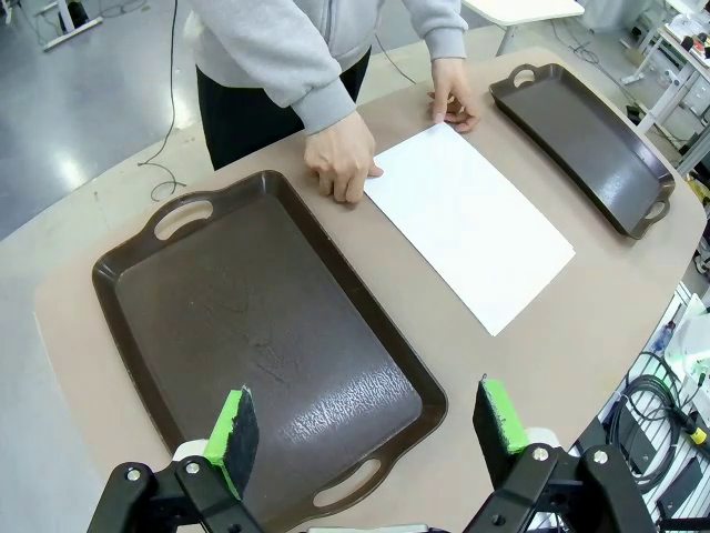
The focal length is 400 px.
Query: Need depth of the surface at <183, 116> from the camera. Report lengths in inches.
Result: 69 inches
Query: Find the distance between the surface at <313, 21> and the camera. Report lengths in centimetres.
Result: 50 centimetres
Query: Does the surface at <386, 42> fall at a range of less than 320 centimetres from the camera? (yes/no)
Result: yes
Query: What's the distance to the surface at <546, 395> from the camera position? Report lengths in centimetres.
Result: 48 centimetres
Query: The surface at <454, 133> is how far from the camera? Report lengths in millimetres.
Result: 635 millimetres
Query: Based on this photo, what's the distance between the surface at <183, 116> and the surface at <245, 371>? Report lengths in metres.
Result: 1.81 metres
